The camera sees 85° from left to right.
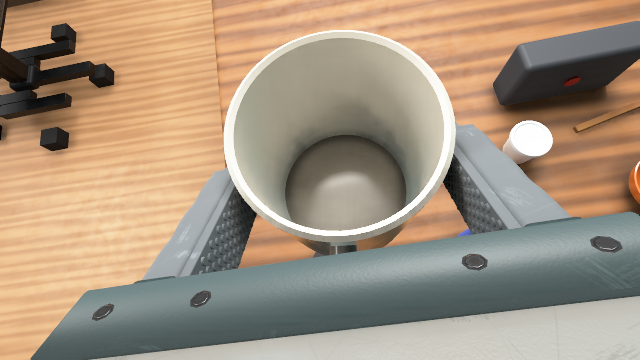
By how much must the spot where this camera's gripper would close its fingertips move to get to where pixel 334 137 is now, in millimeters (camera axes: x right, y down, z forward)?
(-2, -3, 31)

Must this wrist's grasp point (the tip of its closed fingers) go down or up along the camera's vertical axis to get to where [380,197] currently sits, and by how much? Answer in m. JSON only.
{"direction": "down", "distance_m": 0.037}

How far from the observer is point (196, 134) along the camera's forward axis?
161.8cm

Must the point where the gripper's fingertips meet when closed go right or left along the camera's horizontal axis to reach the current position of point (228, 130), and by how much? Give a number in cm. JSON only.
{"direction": "left", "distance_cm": 4.9}

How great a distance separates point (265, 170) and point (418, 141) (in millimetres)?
80

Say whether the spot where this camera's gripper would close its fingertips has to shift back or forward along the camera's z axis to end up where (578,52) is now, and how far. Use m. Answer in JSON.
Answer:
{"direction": "forward", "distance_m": 0.393}

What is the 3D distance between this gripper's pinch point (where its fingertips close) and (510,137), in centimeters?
54.3

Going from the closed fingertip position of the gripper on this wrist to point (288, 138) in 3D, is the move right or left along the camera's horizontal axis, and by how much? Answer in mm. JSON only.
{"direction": "left", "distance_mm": 31}

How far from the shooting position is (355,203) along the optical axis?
22.2cm

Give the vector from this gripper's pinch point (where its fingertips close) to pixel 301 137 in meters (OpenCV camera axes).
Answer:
(-0.024, -0.001, 0.013)

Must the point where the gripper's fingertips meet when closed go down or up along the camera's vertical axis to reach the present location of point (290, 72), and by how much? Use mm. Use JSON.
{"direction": "up", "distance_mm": 24}

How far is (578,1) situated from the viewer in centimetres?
78.0

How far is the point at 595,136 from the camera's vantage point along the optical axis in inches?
26.91

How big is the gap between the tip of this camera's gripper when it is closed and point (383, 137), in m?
0.030

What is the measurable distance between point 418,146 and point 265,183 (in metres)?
0.080

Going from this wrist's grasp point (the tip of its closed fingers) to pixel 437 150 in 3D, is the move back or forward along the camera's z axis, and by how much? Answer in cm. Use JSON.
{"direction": "back", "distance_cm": 6.7}

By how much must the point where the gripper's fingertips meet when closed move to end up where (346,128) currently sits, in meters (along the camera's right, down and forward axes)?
(0.005, -0.008, 0.021)

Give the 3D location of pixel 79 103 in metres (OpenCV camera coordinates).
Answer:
(-1.197, -0.381, 1.737)

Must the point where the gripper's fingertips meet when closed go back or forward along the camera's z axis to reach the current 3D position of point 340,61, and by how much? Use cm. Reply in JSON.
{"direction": "back", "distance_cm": 4.4}

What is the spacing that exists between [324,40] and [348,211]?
0.356 ft
